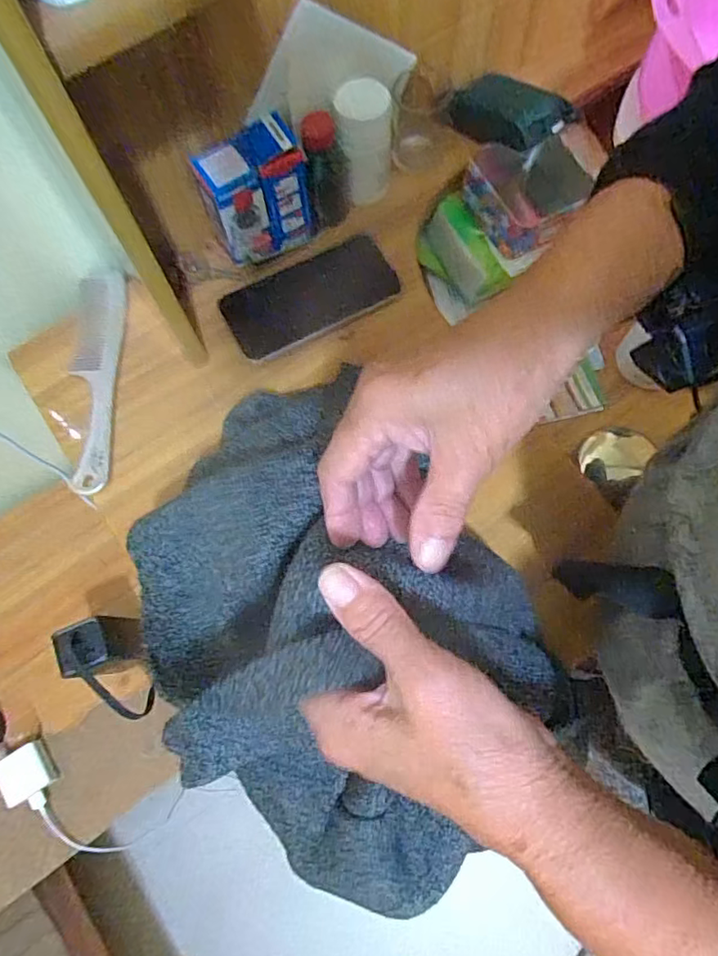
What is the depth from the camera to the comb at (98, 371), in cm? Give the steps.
Edges: (106, 271), (82, 498)
Actual span parallel to the image plane ≈ 20.5 cm
Apparent span = √((106 - 82)² + (498 - 271)²) = 228 px
Focal length ≈ 570 px
Distance from the camera = focal length × actual span / apparent span = 570 × 20.5 / 228 = 51.2 cm
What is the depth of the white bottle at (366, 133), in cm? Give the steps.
Edges: (356, 78), (375, 201)
Actual span parallel to the image plane ≈ 11.5 cm
Apparent span = √((375 - 356)² + (201 - 78)²) = 124 px
Distance from the camera = focal length × actual span / apparent span = 570 × 11.5 / 124 = 52.9 cm
